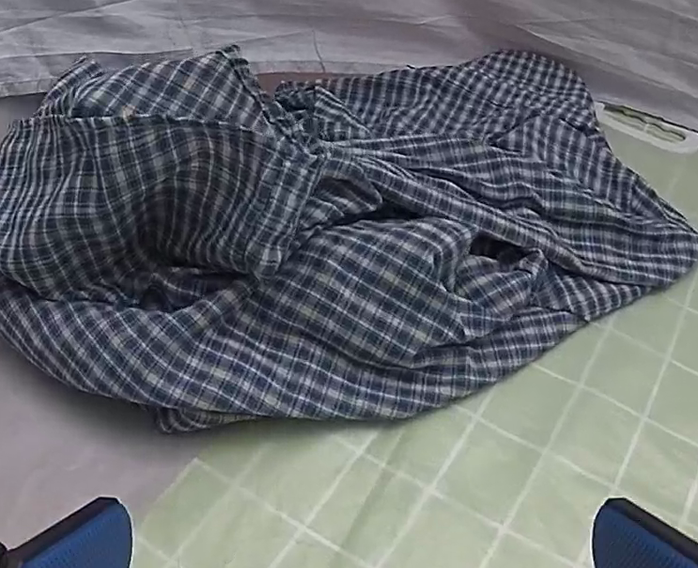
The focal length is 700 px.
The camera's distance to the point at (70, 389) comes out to 13.7 inches.
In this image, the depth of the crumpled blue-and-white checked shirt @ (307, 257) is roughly 13.3 inches.
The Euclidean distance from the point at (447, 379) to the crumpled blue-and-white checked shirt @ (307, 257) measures 3.6 inches.
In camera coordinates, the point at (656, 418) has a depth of 13.3 inches.
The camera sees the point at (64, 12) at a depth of 16.3 inches.
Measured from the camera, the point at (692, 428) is 13.1 inches away.
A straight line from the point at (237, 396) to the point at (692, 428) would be 9.2 inches long.
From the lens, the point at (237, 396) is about 12.3 inches away.
